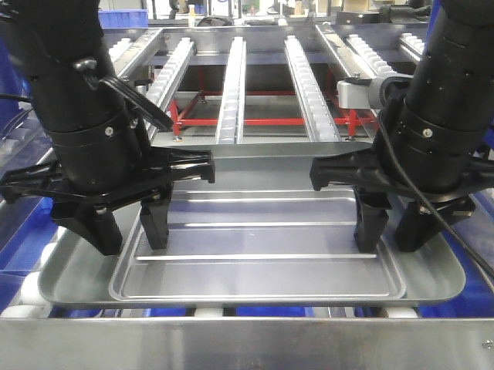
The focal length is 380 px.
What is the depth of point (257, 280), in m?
0.318
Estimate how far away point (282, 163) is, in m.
0.484
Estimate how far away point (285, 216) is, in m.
0.387
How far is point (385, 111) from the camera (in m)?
0.284
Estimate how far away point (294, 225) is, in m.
0.378
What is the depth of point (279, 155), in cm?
49.6
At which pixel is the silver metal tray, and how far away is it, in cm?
(218, 244), 35.6 cm
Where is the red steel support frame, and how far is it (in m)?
(343, 109), 0.333 m
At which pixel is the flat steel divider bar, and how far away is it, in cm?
(356, 66), 74.5 cm
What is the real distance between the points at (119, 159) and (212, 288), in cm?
12.8
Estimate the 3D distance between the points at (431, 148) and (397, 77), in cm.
7.7
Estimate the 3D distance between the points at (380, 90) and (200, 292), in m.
0.218
